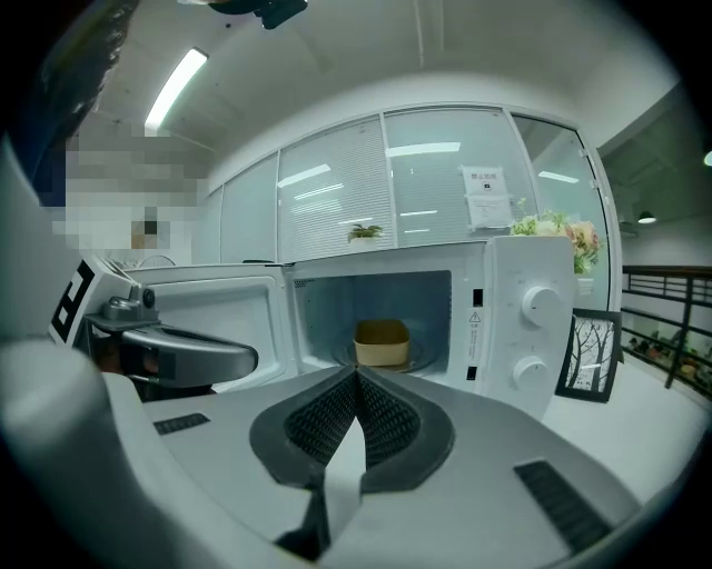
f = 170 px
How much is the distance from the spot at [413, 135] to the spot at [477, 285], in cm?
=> 149.0
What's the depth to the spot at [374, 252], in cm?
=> 23.6
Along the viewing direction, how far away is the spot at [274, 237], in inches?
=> 58.3
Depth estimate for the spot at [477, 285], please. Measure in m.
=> 0.179
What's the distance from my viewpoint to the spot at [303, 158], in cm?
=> 134.3
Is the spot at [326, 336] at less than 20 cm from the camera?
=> no
